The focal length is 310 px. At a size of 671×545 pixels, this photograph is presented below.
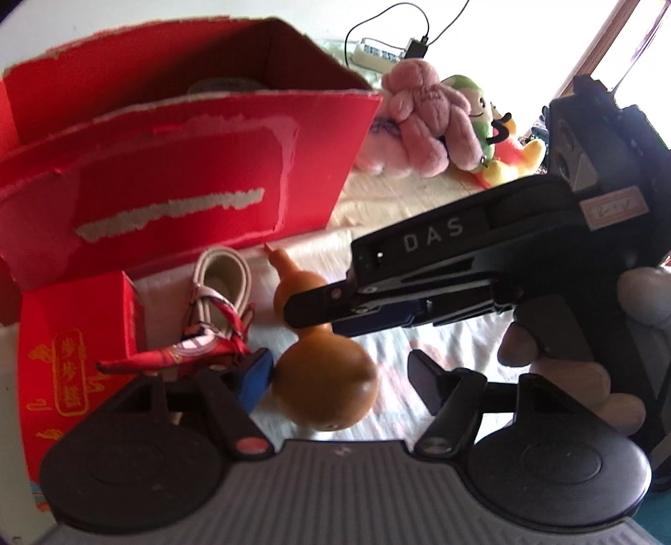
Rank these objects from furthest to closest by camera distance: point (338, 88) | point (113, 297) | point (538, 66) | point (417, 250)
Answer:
1. point (538, 66)
2. point (338, 88)
3. point (113, 297)
4. point (417, 250)

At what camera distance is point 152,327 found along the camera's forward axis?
0.566 ft

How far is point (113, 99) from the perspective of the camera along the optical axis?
0.201 m

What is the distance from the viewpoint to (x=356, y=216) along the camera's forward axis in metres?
0.283

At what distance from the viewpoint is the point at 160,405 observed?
0.228 ft

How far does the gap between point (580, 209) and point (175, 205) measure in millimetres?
186

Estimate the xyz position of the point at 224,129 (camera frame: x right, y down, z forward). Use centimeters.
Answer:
(-5.9, -7.2, 13.1)

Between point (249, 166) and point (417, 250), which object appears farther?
point (249, 166)

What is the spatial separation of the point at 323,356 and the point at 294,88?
229 millimetres

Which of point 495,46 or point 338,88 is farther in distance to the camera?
point 495,46

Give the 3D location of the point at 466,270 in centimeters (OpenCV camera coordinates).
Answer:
(4.1, -0.3, 10.1)

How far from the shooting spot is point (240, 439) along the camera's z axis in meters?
0.061

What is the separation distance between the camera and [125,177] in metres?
0.117

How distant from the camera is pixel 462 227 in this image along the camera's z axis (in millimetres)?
89

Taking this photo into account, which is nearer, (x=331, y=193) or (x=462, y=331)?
(x=331, y=193)

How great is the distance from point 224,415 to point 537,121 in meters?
1.382

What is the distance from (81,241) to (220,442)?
0.483 feet

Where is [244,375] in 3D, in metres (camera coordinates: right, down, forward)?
(-0.036, 0.034, 0.103)

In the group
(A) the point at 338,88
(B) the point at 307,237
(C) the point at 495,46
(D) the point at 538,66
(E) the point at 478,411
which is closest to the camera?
(E) the point at 478,411

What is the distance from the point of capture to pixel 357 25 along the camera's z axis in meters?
0.558

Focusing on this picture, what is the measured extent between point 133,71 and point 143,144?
0.189 m

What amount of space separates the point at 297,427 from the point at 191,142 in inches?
6.61

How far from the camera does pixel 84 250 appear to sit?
0.133m
